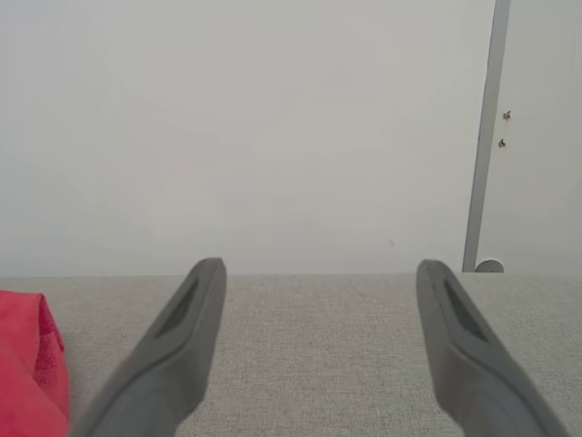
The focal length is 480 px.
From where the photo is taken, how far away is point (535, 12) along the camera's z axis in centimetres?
54.4

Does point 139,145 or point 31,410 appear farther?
point 139,145

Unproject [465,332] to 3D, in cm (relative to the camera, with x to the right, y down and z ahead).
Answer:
(2.9, 1.9, 8.1)

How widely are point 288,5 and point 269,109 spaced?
0.385 ft

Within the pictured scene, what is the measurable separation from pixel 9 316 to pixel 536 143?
24.22 inches

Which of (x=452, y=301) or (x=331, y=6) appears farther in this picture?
(x=331, y=6)

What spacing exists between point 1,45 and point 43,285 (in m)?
0.274

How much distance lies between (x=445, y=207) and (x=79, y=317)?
436mm

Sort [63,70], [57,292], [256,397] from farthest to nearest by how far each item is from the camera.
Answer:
[63,70] > [57,292] > [256,397]

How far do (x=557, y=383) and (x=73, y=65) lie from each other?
55.4 centimetres

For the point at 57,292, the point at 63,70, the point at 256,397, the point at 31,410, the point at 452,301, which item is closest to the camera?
the point at 452,301

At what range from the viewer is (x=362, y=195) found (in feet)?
2.000

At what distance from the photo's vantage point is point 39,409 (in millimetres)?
250

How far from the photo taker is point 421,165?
59.2 centimetres

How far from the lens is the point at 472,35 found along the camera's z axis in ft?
1.722

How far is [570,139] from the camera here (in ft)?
2.037

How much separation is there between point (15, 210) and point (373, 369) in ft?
1.654

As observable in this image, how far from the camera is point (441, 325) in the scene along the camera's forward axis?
84mm

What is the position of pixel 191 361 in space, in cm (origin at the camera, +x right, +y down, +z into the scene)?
(-1.8, 2.6, 9.1)

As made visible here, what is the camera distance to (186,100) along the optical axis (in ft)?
1.846

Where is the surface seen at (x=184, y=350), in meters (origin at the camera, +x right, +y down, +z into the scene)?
(-0.019, 0.024, 0.090)

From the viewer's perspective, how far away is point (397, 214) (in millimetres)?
621

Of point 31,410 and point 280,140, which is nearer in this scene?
point 31,410
